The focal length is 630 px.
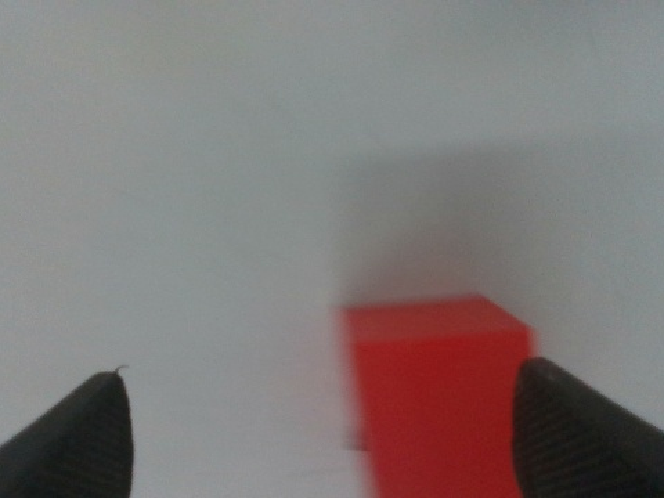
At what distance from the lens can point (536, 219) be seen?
217 millimetres

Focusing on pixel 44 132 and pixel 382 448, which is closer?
pixel 382 448

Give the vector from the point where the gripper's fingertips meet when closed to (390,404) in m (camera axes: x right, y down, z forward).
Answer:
(0.017, 0.010, 0.047)

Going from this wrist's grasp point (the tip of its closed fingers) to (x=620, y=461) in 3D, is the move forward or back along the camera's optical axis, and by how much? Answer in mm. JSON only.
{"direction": "back", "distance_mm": 34}

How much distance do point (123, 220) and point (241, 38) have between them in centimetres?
7.2

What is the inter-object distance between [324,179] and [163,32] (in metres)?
0.07

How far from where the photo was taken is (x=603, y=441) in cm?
8.9

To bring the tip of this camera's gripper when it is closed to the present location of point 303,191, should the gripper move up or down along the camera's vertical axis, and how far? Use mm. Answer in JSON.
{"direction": "up", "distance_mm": 50}

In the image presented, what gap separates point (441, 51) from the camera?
0.21 m

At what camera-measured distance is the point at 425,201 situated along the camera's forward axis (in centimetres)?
21.4

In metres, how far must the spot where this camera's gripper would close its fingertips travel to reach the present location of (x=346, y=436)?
0.11

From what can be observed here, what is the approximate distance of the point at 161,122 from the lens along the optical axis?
20.4 centimetres

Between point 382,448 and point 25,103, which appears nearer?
point 382,448

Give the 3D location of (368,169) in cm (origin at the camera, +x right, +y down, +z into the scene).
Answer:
(1.2, -2.7, 21.2)

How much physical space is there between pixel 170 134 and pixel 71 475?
13.7 centimetres

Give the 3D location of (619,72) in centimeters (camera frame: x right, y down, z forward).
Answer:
(9.4, -5.8, 21.2)

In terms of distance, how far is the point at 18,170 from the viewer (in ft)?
0.67

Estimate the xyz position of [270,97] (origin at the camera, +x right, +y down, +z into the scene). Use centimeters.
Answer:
(-2.0, -5.0, 20.7)

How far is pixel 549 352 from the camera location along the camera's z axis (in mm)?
221

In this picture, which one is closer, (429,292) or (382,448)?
(382,448)

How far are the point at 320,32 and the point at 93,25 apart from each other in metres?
0.07

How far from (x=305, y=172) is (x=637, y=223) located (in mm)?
113

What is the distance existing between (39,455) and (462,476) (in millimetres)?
118

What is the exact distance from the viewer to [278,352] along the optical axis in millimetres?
216

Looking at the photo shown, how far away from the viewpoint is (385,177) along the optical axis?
0.21 meters
